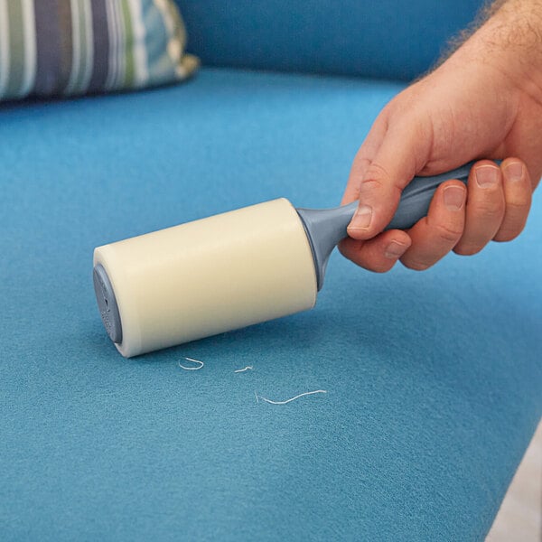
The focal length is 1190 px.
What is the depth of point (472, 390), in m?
0.575
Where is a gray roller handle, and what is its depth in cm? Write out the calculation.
Position in the image: (341, 216)
Edge pixels: (310, 241), (472, 163)
Apparent size = sqrt((472 - 310)^2 + (241 - 163)^2) = 180 px
True size: about 8.6 cm
Distance = focal length * true size / apparent size = 1190 * 8.6 / 180 = 56.9 cm
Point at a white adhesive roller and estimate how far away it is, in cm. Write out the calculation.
Position in the image: (227, 268)
Edge pixels: (102, 312), (465, 182)
Apparent size = sqrt((465 - 102)^2 + (312 - 182)^2) = 386 px
True size: about 17.4 cm
Distance = focal length * true size / apparent size = 1190 * 17.4 / 386 = 53.6 cm
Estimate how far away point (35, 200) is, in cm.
69.3
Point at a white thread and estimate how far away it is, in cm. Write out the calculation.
Position in the image: (287, 400)
Edge pixels: (256, 401), (326, 392)
Apparent size = sqrt((326 - 256)^2 + (401 - 392)^2) = 71 px
True size: about 3.1 cm
Distance = focal length * true size / apparent size = 1190 * 3.1 / 71 = 52.0 cm
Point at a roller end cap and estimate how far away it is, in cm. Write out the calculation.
Position in the image: (107, 303)
Edge pixels: (98, 264), (117, 343)
Apparent size = sqrt((117 - 98)^2 + (343 - 264)^2) = 81 px
True size: about 3.7 cm
Distance = focal length * true size / apparent size = 1190 * 3.7 / 81 = 54.4 cm
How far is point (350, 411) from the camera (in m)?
0.532
